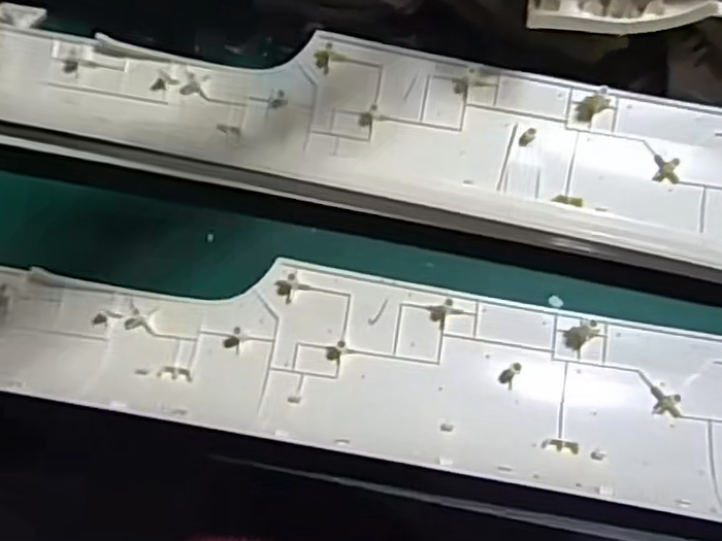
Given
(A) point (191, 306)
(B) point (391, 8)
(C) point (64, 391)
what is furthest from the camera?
(B) point (391, 8)

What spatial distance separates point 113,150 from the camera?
49.1 cm

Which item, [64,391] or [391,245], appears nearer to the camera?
[64,391]

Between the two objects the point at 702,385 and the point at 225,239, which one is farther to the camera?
the point at 225,239

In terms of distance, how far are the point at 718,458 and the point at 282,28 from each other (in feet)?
1.527

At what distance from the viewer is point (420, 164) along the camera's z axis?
49.2 cm

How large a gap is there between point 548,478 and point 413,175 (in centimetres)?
22.3

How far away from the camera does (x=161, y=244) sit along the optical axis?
1.632ft

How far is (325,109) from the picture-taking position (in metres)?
0.501

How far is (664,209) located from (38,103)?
437 mm

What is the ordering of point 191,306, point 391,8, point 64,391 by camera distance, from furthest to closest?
point 391,8 → point 191,306 → point 64,391

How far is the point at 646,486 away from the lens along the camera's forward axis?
1.305ft

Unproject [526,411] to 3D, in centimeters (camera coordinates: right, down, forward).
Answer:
(10.6, 9.0, 43.1)

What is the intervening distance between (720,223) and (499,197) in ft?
0.509

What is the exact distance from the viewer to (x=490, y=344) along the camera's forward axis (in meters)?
0.448

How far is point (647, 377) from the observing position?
437 millimetres

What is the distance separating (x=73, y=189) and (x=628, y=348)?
1.278 ft

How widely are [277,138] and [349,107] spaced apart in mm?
55

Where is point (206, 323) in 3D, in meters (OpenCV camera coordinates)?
(-0.099, 0.035, 0.458)

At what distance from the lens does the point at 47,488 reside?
0.965m

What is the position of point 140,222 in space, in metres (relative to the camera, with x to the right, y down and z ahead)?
(-0.151, -0.033, 0.494)

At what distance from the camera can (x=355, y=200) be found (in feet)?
1.624

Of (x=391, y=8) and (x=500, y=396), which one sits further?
(x=391, y=8)
